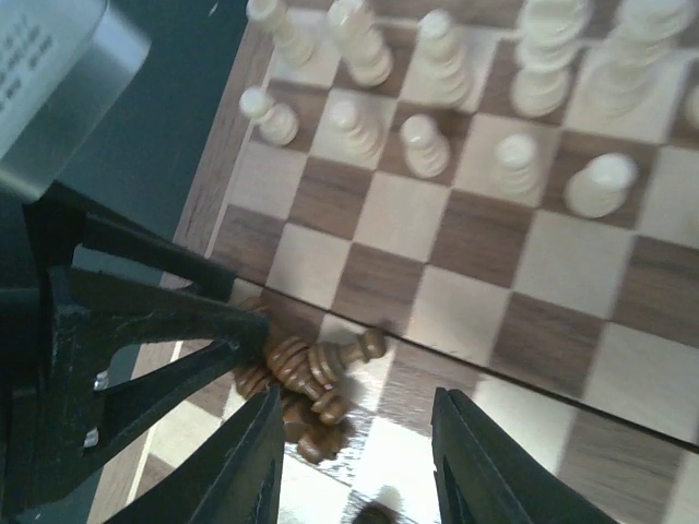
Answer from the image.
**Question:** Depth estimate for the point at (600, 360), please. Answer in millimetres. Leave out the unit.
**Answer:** 136

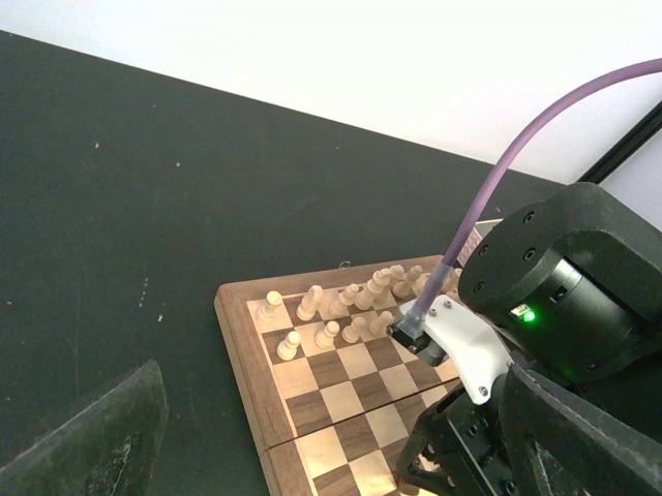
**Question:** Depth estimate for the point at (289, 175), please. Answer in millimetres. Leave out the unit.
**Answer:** 536

